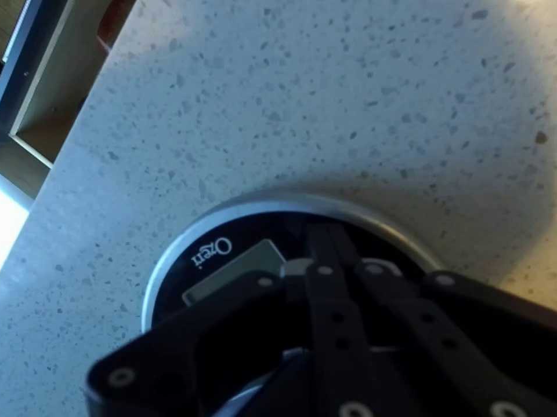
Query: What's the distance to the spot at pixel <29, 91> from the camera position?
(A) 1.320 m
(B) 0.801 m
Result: B
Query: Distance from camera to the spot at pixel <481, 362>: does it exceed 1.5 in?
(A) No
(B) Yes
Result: B
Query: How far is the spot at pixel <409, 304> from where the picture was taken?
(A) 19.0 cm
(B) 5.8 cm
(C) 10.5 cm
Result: C
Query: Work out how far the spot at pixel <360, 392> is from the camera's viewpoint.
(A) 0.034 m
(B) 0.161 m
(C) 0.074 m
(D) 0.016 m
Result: C
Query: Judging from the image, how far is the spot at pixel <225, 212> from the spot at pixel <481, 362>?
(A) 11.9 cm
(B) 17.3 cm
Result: A
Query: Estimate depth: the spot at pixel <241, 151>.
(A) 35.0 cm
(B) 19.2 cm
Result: B
